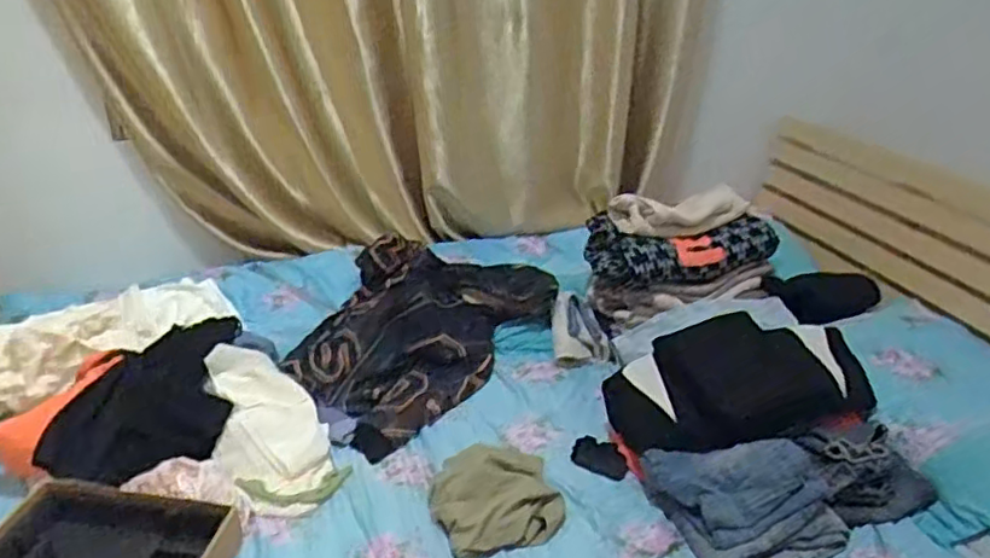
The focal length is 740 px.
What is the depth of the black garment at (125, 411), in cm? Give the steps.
Opposite edges: (33, 463), (231, 403)
Actual size ≈ 39.8 cm
Size in pixels = √((231 - 33)² + (463 - 403)²) = 207 px
Depth = focal length · actual size / size in pixels = 740 · 39.8 / 207 = 142.3 cm
